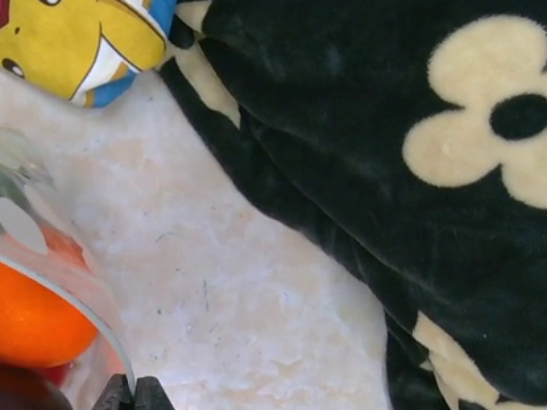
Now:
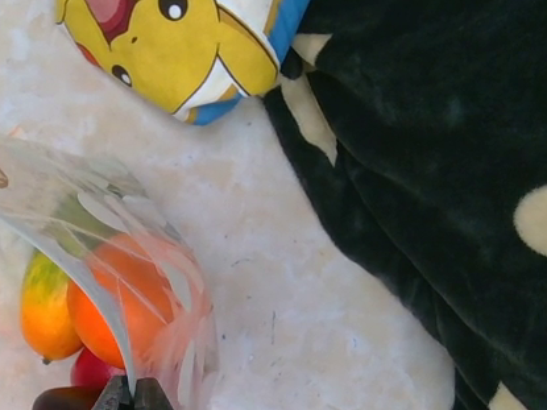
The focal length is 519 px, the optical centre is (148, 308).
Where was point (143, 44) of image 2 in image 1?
[26, 33]
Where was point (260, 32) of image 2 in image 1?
[139, 6]
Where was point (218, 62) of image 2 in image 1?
[103, 42]
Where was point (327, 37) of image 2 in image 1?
[208, 3]
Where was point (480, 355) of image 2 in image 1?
[398, 288]
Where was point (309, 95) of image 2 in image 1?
[204, 62]
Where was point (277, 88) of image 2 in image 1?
[171, 60]
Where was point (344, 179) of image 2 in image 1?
[251, 140]
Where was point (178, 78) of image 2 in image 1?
[68, 63]
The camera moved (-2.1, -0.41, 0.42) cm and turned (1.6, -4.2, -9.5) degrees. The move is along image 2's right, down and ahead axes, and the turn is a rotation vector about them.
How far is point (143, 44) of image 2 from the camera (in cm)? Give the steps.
Match in image 1: (26, 33)
Lens distortion: small
Corrected for the turn = (26, 33) rotated by (-1.6, 4.2, 9.5) degrees = (111, 41)
Parallax in x = 111 - 143 = -32 px
Pixels from centre = 111 - 148 = -37 px
Depth = (focal length * move right - pixels from centre * move ahead) / parallax = (519 * (-2.1) - (-37) * 0.42) / (-32) = (-1089.9 - (-15.54)) / (-32) = -1074.36 / (-32) = 33.6 cm
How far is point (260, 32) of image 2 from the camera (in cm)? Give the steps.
Match in image 1: (139, 6)
Lens distortion: small
Corrected for the turn = (139, 6) rotated by (-1.6, 4.2, 9.5) degrees = (225, 29)
Parallax in x = 225 - 260 = -35 px
Pixels from centre = 225 - 148 = 77 px
Depth = (focal length * move right - pixels from centre * move ahead) / parallax = (519 * (-2.1) - 77 * 0.42) / (-35) = (-1089.9 - 32.34) / (-35) = -1122.24 / (-35) = 32.1 cm
